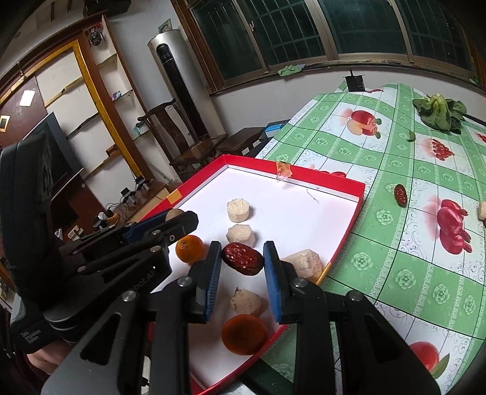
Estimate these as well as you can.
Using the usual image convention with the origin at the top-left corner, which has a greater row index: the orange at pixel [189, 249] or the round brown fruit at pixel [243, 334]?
the round brown fruit
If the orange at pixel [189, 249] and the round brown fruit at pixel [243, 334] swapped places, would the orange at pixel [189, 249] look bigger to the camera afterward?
yes
